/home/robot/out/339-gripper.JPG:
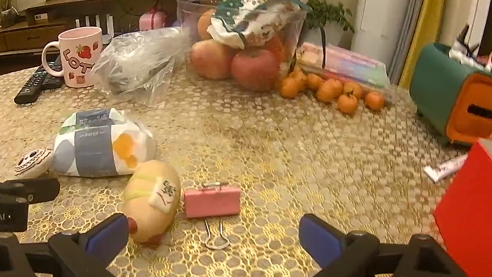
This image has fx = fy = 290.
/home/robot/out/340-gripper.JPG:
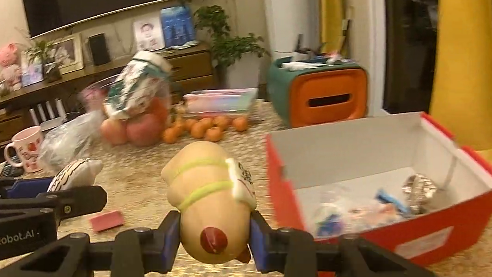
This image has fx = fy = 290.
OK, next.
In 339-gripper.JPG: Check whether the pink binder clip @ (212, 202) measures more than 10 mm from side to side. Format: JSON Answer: {"result": true}
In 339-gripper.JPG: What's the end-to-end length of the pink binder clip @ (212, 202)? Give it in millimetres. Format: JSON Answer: {"result_mm": 51}
